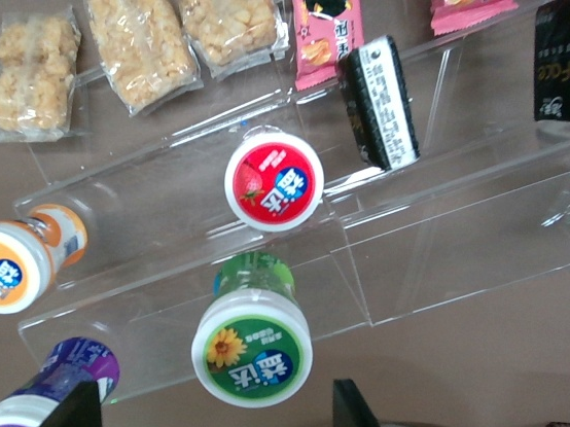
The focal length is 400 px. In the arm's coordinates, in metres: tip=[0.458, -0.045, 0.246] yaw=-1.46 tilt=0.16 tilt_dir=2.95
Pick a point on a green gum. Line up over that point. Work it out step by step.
Green gum: at (253, 347)
Going straight down, the gripper lands at: (226, 351)
Offset right in the picture ≈ 0.012 m
Offset up in the picture ≈ 0.002 m
Picture right, in the arm's axes = (cos(yaw), sin(yaw)) = (cos(-1.46), sin(-1.46)) = (0.111, -0.994)
Picture up, in the arm's axes = (-sin(yaw), cos(yaw)) = (0.994, 0.111)
Move = offset right · picture right + offset up · picture up = 0.012 · (0.111, -0.994) + 0.002 · (0.994, 0.111) = (0.003, -0.012) m
Goal = tip + move = (0.458, -0.045) + (0.003, -0.012) = (0.461, -0.057) m
Length of the move = √(0.003² + (-0.012)²) = 0.012 m
Lined up before the move (within 0.02 m)? 0.012 < 0.02, so yes
